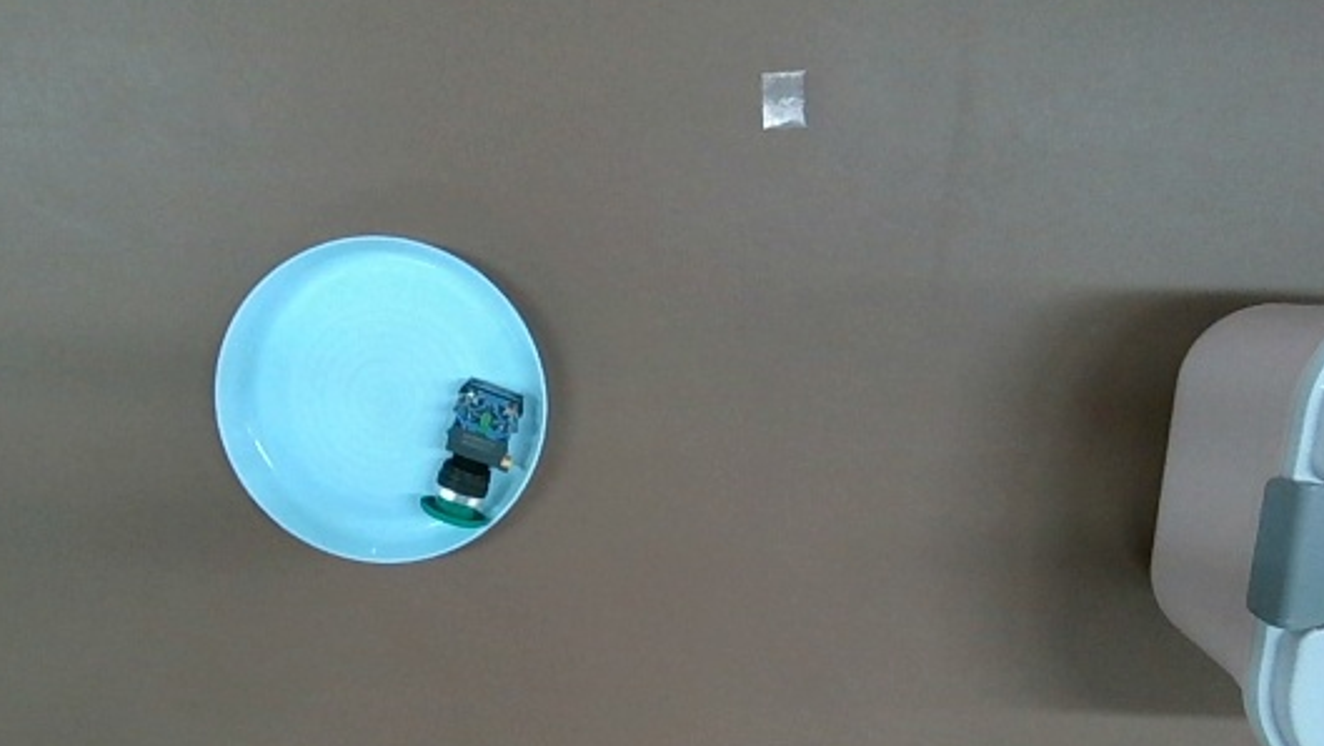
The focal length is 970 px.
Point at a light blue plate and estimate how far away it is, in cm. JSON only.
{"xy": [349, 356], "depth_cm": 54.7}
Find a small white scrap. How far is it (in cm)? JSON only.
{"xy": [787, 83], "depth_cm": 51.7}
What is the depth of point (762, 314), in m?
0.542
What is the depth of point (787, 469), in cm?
55.9
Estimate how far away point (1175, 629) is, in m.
0.575
